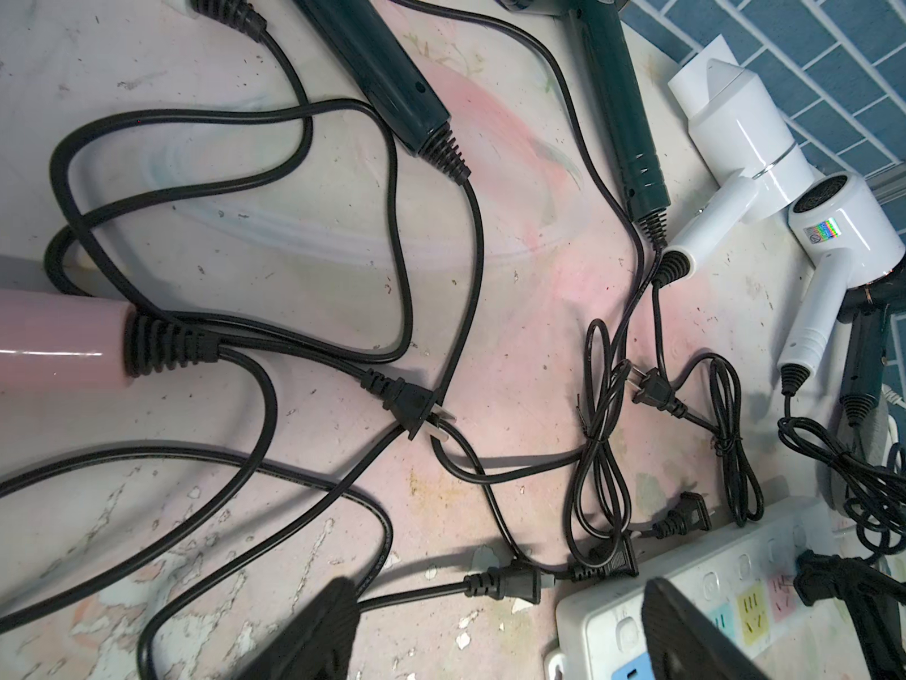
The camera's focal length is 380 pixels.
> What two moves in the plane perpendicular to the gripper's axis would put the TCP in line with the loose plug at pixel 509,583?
Right 4 mm and down 102 mm.
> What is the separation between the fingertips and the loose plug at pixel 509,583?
About 124 mm.
